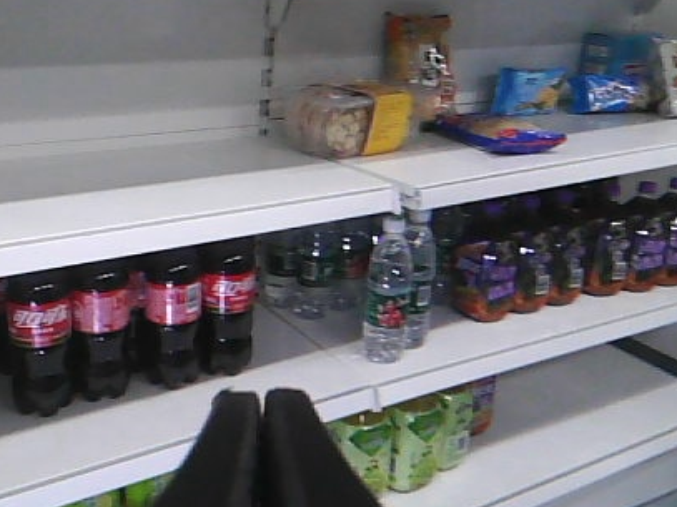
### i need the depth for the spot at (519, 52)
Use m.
1.616 m.

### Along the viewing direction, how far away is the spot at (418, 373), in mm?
1242 mm.

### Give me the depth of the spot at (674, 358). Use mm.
2051 mm.

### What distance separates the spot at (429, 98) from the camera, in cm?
139.3 cm.

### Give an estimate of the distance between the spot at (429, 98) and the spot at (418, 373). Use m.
0.464 m.

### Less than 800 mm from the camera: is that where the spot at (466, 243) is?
No.

